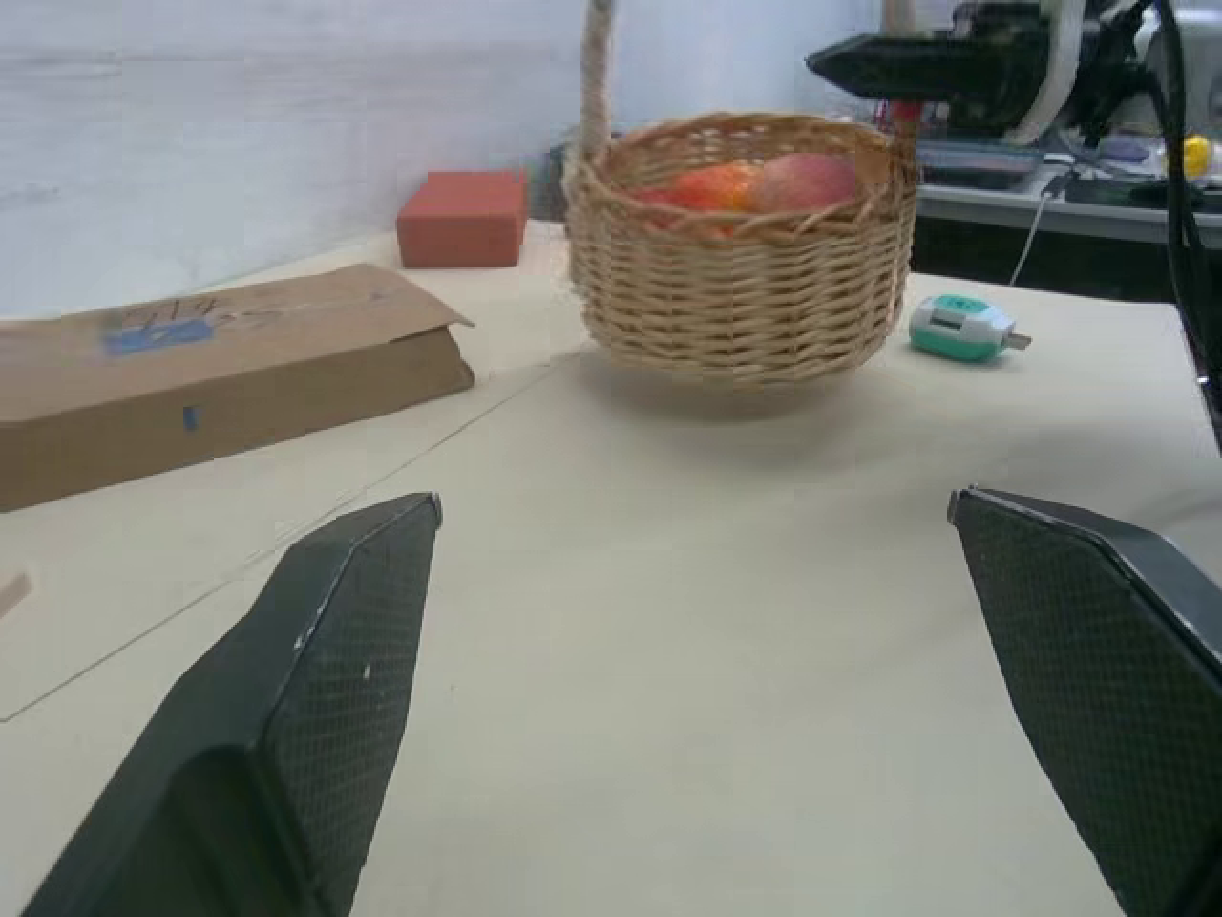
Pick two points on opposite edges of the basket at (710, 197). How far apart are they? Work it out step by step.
Actual size ~ 19.3 cm
Opposite edges: (563, 178), (913, 224)
Size in pixels = sqrt((913 - 563)**2 + (224 - 178)**2) = 353 px
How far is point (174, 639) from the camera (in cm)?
29.0
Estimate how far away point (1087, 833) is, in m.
0.073
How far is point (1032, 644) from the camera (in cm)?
8.4
